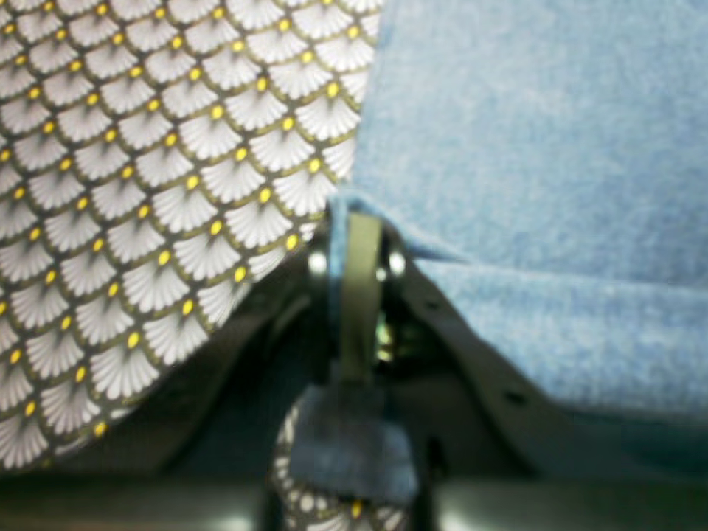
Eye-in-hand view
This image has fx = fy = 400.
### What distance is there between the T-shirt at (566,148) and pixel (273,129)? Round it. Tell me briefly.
I'd say 0.14 m.

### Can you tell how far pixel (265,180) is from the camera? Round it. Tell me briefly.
Approximately 0.20 m.

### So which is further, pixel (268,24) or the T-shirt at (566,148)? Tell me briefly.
It's pixel (268,24).

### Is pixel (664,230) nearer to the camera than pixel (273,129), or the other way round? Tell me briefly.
It looks like pixel (664,230) is nearer.

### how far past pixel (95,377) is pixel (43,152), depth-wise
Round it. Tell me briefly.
Estimated 0.04 m.

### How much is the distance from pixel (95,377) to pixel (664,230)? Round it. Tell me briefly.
About 0.26 m.

